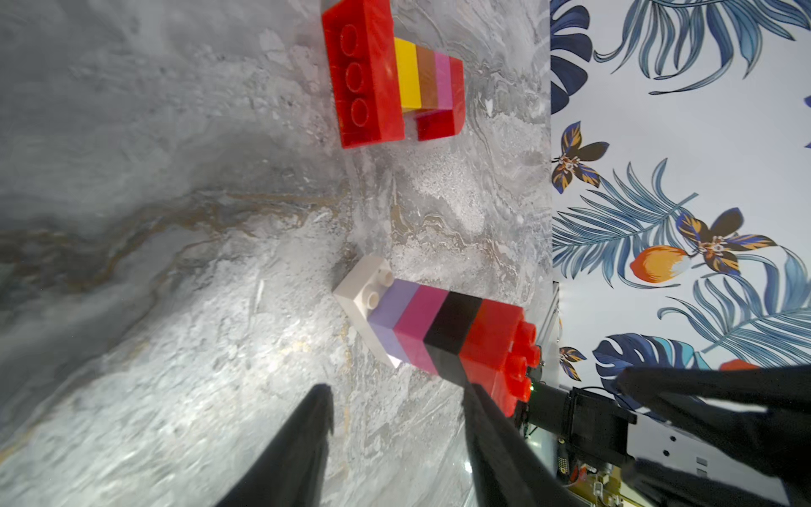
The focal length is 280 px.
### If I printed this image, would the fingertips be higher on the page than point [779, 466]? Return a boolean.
true

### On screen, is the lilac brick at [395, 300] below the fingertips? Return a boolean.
false

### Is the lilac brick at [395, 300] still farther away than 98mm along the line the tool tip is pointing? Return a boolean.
false

